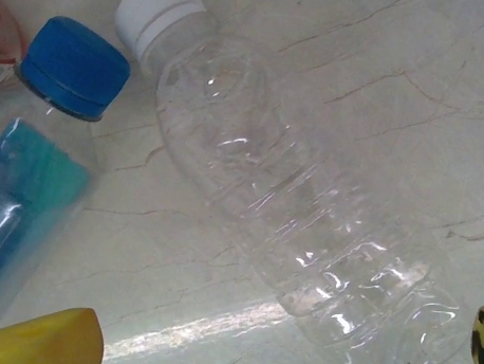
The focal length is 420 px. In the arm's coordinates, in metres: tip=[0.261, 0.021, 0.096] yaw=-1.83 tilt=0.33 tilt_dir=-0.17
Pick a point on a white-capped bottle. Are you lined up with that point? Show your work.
White-capped bottle: pixel (295, 235)
Spot straight below the gripper: (290, 229)
Offset right in the picture ≈ 0.002 m
Offset up in the picture ≈ -0.003 m
Picture right, in the arm's axes = (cos(yaw), sin(yaw)) = (cos(-1.83), sin(-1.83)) = (-0.256, -0.967)
Picture up, in the arm's axes = (-sin(yaw), cos(yaw)) = (0.967, -0.256)
Move = offset right · picture right + offset up · picture up = 0.002 · (-0.256, -0.967) + (-0.003) · (0.967, -0.256) = (-0.003, -0.001) m
Goal = tip + move = (0.261, 0.021) + (-0.003, -0.001) = (0.258, 0.020) m
Distance to move = √((-0.003)² + (-0.001)²) = 0.003 m
Lined up (within 0.02 m)? 0.003 < 0.02, so yes
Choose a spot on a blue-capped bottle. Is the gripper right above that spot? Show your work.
Blue-capped bottle: pixel (47, 140)
Spot straight below the gripper: (290, 229)
Offset right in the picture ≈ -0.104 m
Offset up in the picture ≈ 0.040 m
Picture right, in the arm's axes = (cos(yaw), sin(yaw)) = (cos(-1.83), sin(-1.83)) = (-0.256, -0.967)
Picture up, in the arm's axes = (-sin(yaw), cos(yaw)) = (0.967, -0.256)
Move = offset right · picture right + offset up · picture up = -0.104 · (-0.256, -0.967) + 0.040 · (0.967, -0.256) = (0.065, 0.090) m
Goal = tip + move = (0.261, 0.021) + (0.065, 0.090) = (0.326, 0.111) m
Distance to move = √(0.065² + 0.090²) = 0.111 m
Lined up (within 0.02 m)? 0.111 ≥ 0.02, so no
